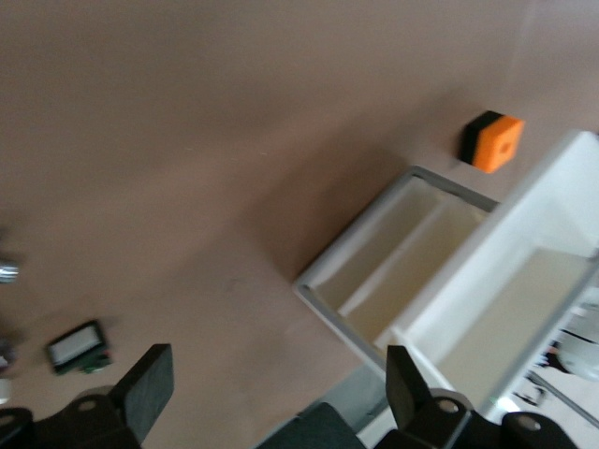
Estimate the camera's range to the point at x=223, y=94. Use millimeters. 335 millimeters.
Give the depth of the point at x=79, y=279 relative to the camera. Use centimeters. 34.2 centimeters.
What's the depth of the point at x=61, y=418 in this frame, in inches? 4.0 inches.
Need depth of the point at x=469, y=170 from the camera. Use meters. 0.742 meters.
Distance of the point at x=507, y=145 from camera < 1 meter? Yes.
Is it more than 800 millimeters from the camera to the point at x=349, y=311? No.
